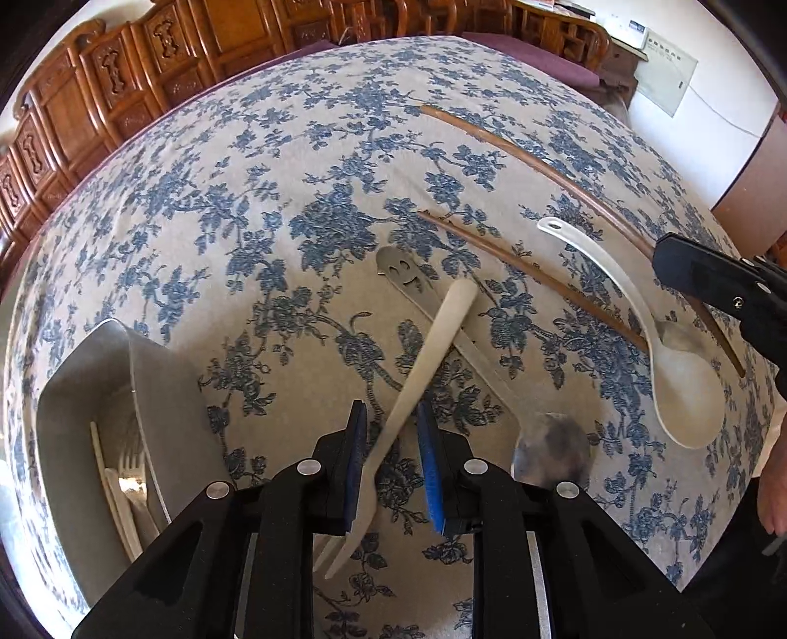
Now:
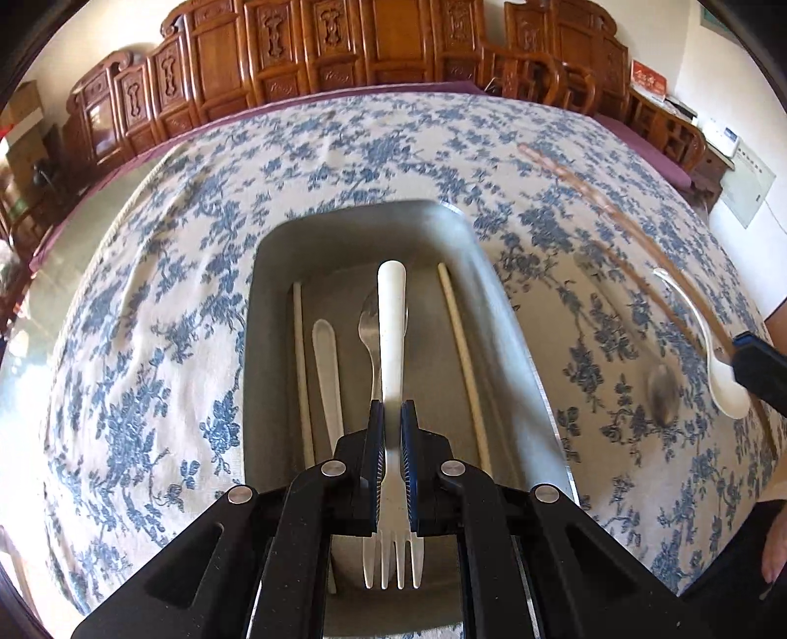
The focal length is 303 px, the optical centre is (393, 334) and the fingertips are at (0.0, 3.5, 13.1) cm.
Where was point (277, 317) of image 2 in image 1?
[85, 472]
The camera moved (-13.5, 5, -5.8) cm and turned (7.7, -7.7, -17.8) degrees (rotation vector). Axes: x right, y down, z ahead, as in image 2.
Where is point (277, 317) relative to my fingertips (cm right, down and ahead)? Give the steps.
Same point in image 1: (85, 472)
Lens distortion: too large to triangulate
Depth by eye ≈ 16.8 cm
Right of the camera ≈ -6.8 cm
Down from the camera ≈ -1.0 cm
Offset = (right, down, depth) - fingertips = (-6.8, -1.0, 16.8) - (0.0, 3.5, 13.1) = (-6.8, -4.5, 3.7) cm
Between the fingers? no
